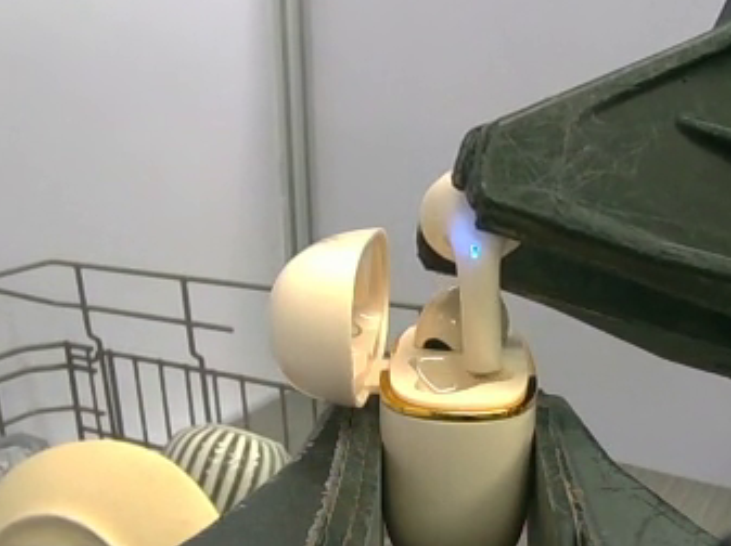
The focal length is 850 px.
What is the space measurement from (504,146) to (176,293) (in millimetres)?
839

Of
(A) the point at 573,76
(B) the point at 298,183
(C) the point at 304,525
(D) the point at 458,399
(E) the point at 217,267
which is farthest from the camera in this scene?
(B) the point at 298,183

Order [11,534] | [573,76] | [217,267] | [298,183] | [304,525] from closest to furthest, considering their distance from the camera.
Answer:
[304,525] → [11,534] → [573,76] → [217,267] → [298,183]

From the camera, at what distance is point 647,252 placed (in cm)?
11.5

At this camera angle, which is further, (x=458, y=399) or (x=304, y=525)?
(x=458, y=399)

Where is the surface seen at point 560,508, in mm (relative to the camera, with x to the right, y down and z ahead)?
(21, 26, 90)

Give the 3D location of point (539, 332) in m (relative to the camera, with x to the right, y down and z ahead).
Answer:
(0.188, 0.065, 0.907)

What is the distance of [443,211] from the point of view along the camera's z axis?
4.86 inches

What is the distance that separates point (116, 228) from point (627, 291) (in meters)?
0.777

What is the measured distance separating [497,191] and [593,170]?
16mm

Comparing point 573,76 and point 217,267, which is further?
point 217,267

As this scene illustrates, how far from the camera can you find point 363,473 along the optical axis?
105 millimetres

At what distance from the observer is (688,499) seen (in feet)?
2.510

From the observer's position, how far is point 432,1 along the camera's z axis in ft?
3.015

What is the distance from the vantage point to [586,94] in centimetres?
11.9

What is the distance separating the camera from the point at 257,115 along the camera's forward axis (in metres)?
1.002

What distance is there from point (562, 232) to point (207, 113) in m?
0.863

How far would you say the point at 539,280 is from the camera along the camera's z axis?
135mm

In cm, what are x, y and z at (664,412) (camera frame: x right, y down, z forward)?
(30.7, 14.3, 83.9)

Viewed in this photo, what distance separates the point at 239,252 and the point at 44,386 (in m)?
0.279

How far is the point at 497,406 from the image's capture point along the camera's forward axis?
4.43 inches

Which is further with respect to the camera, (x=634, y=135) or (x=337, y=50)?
(x=337, y=50)
